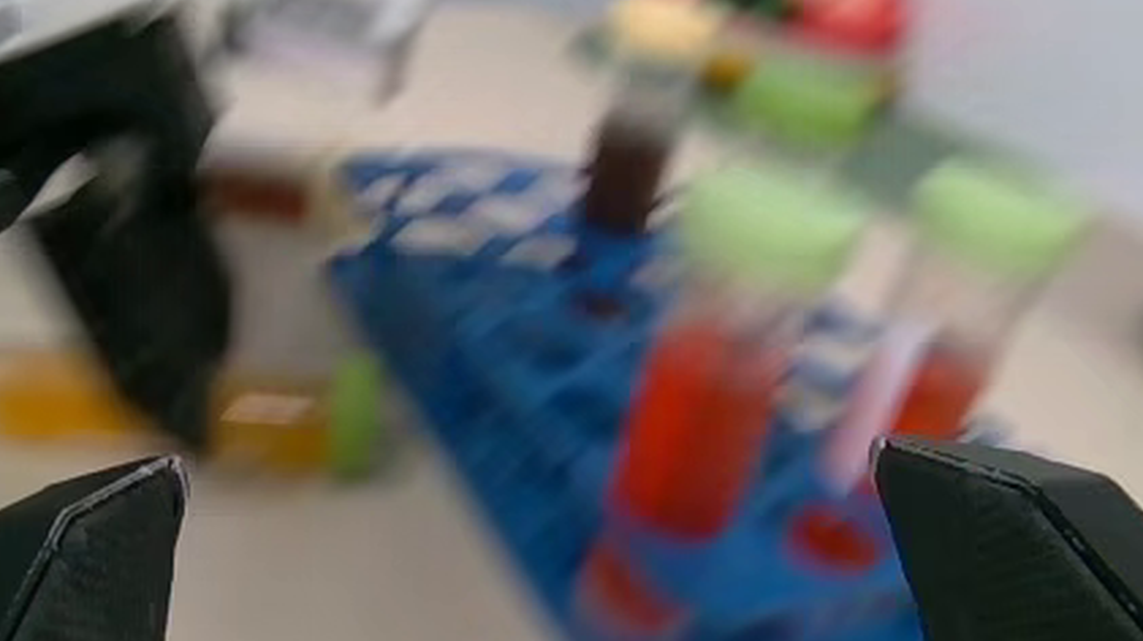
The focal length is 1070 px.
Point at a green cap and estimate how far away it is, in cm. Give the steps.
Pixel: (761, 226)
Edges: (681, 206), (850, 248)
Size in pixels = √((850 − 681)² + (248 − 206)²) = 174 px
True size ≈ 3.3 cm
Distance from the camera = focal length × true size ÷ size in pixels = 1070 × 3.3 ÷ 174 = 20.3 cm
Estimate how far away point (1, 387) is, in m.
0.29
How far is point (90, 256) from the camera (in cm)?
24.4
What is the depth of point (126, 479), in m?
0.09
